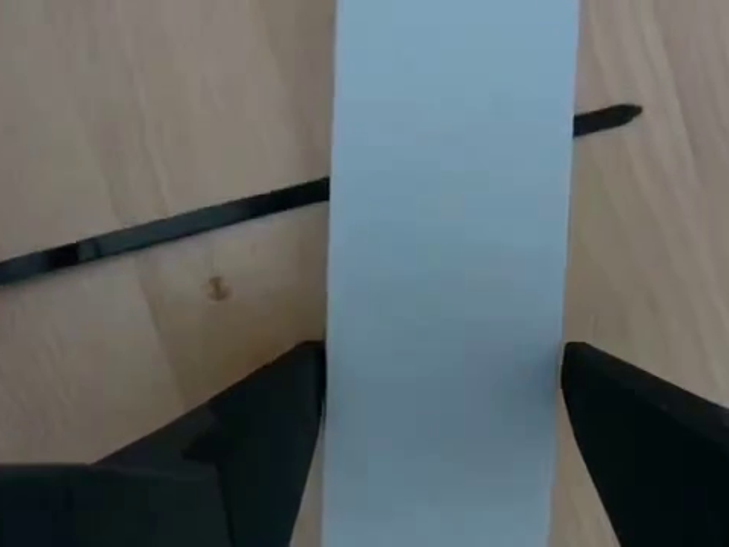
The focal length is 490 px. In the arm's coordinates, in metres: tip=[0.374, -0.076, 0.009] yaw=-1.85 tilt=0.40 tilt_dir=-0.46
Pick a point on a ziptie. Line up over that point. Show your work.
Ziptie: at (134, 240)
Going straight down, the gripper lands at: (448, 358)
Offset right in the image ≈ -0.070 m
Offset up in the image ≈ 0.026 m
Image right, in the arm's axes = (cos(yaw), sin(yaw)) = (cos(-1.85), sin(-1.85)) = (-0.276, -0.961)
Image up, in the arm's axes = (-sin(yaw), cos(yaw)) = (0.961, -0.276)
Move = offset right × image right + offset up × image up = -0.070 × (-0.276, -0.961) + 0.026 × (0.961, -0.276) = (0.044, 0.060) m
Target = tip + move = (0.374, -0.076) + (0.044, 0.060) = (0.418, -0.016) m
Length of the move = √(0.044² + 0.060²) = 0.074 m
Lined up to begin with (within 0.02 m)? 0.074 ≥ 0.02, so no
